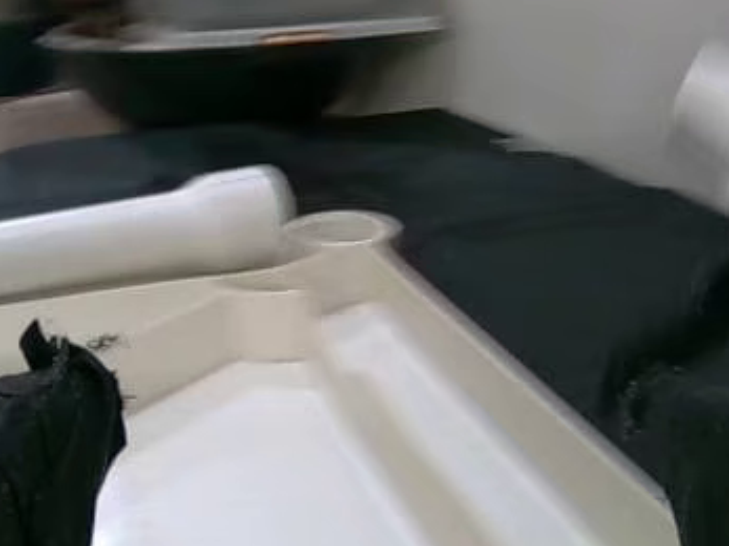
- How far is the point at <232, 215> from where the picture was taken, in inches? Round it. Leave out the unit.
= 16
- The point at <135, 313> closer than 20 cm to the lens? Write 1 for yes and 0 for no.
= 0
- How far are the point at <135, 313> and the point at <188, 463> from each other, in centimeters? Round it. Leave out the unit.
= 10
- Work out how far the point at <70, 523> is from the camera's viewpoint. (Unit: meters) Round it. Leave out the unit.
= 0.09
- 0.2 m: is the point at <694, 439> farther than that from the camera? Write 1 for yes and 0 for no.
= 0
